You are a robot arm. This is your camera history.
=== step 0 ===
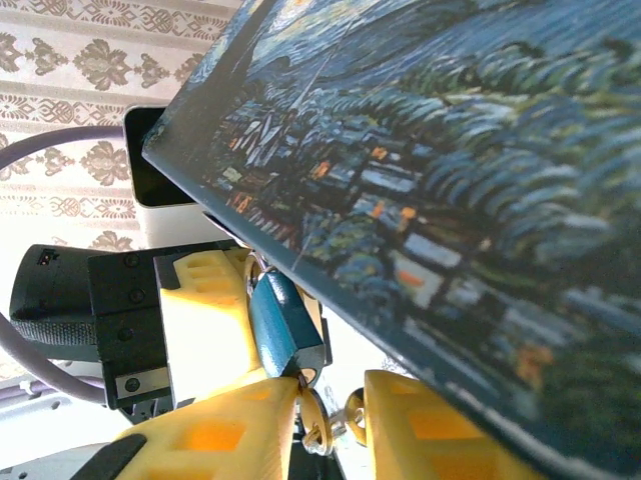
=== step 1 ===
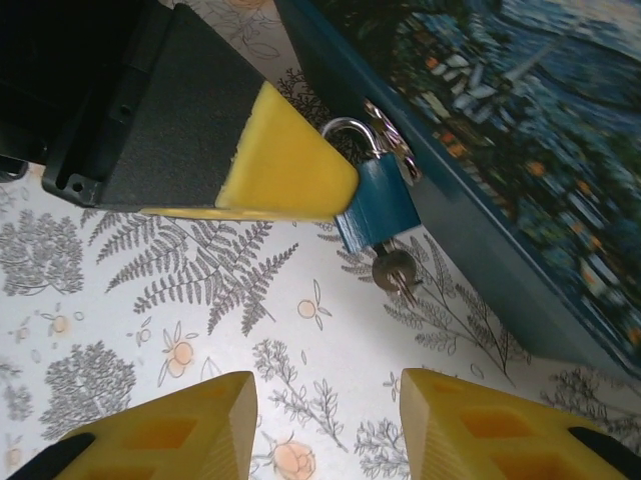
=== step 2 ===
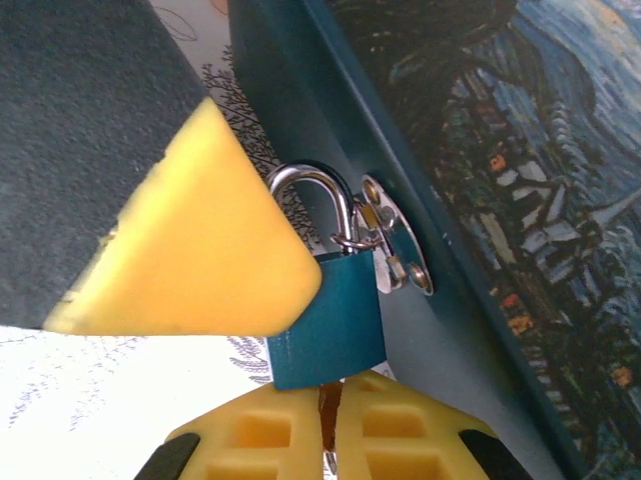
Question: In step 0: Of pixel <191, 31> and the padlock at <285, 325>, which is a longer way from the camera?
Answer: Pixel <191, 31> is more distant.

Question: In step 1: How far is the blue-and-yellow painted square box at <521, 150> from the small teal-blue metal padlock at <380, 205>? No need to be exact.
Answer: My estimate is 4 centimeters.

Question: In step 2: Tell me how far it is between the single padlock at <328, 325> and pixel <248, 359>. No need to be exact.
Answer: Approximately 7 centimeters.

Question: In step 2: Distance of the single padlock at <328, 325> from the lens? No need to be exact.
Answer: 7 centimeters.

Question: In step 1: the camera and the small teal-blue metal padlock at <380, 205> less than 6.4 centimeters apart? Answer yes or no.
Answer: no

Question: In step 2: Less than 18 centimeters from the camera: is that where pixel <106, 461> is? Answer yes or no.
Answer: yes

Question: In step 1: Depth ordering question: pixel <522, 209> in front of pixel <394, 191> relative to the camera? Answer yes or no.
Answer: yes

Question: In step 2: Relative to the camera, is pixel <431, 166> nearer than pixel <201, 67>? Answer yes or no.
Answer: yes

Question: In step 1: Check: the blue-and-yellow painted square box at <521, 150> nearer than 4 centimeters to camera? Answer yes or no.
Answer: no

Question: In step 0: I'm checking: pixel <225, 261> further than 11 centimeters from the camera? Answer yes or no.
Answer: yes

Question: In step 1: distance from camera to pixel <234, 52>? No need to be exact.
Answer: 11 centimeters or so.

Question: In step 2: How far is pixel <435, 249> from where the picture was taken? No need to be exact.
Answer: It's about 7 centimeters away.

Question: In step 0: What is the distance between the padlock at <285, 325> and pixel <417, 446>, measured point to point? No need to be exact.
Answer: Just about 4 centimeters.

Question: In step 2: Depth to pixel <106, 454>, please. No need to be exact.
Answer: Roughly 13 centimeters from the viewpoint.

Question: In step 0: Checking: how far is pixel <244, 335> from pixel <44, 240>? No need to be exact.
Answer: Roughly 64 centimeters.

